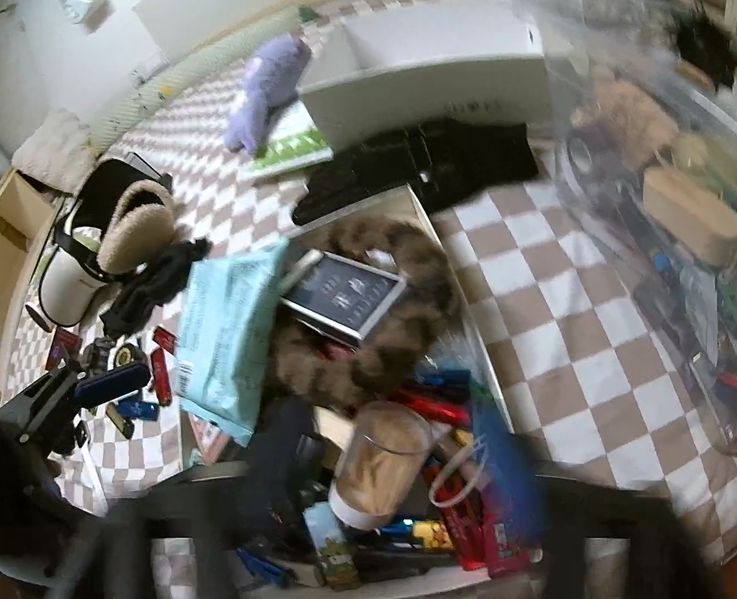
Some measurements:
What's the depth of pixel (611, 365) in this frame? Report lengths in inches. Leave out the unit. 8.4
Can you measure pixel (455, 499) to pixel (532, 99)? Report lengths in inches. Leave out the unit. 14.8
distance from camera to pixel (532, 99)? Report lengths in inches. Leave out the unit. 11.6
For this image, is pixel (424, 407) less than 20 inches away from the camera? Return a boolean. true
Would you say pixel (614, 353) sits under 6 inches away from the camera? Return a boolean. false
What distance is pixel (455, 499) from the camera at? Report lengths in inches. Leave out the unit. 6.7
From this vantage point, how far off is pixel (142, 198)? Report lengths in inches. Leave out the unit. 18.6
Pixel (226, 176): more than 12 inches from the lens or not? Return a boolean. true
